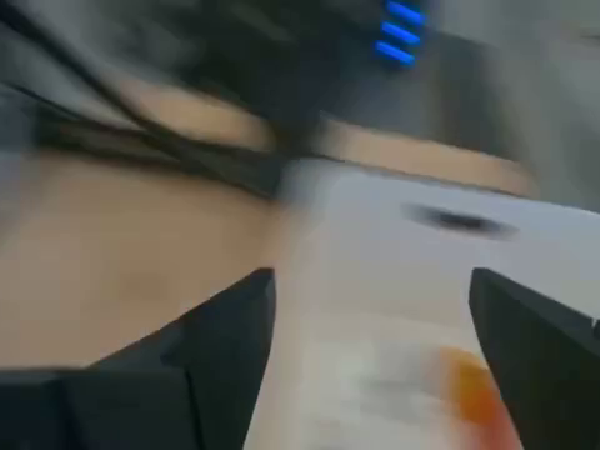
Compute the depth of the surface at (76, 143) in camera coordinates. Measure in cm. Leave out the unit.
59.9
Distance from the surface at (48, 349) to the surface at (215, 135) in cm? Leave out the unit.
35.9
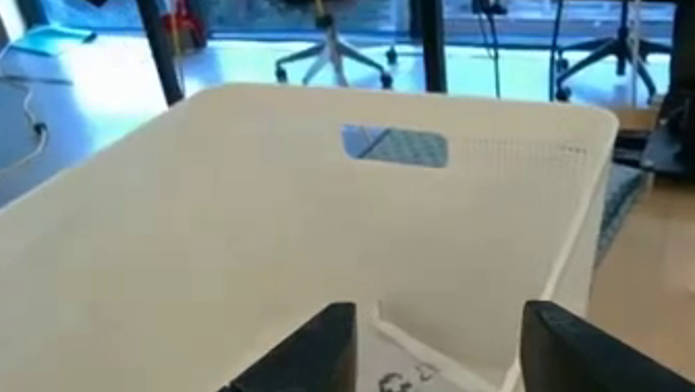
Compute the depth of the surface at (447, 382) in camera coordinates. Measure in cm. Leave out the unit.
49.5
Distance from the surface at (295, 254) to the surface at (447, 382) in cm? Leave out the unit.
17.7
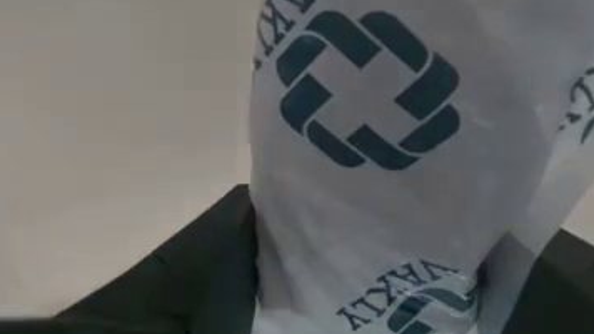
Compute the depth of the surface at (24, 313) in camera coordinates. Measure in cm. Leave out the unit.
24.9
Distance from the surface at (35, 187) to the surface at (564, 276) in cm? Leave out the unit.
20.2
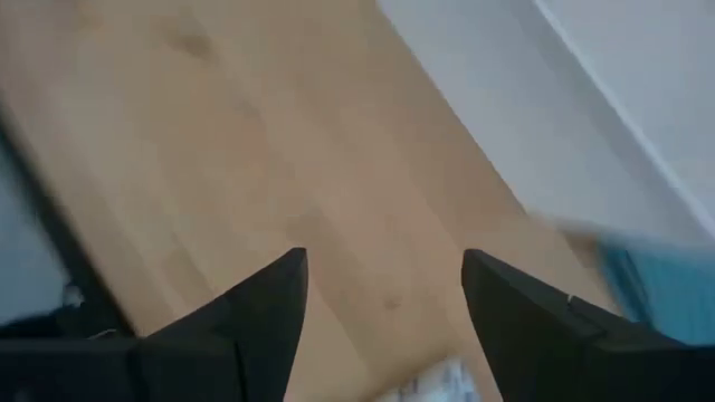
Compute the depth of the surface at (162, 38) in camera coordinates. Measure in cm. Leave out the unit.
38.4
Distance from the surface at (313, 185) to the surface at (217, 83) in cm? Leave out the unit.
15.0
